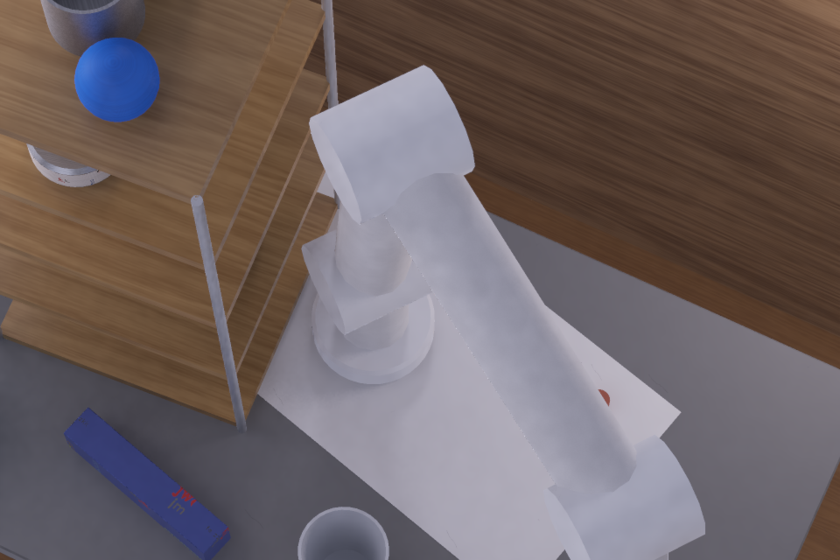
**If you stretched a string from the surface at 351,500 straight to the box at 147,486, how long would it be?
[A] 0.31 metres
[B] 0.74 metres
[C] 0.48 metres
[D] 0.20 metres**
D

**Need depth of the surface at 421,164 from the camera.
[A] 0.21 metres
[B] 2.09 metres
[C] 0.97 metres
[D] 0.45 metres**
B

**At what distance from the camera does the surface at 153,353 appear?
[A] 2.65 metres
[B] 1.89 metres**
A

